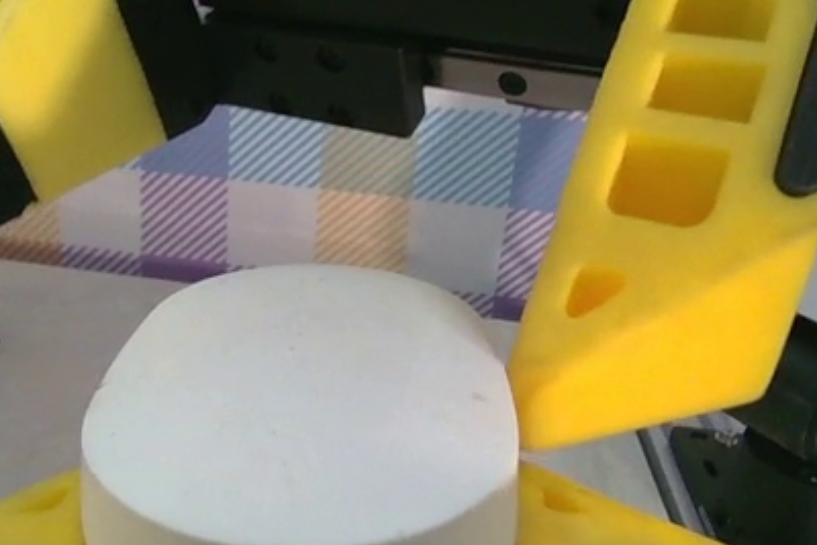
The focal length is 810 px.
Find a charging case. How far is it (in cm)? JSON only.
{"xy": [297, 437], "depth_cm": 6.5}
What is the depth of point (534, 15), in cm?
14.0
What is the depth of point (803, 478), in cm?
41.1
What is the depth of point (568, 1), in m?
0.134
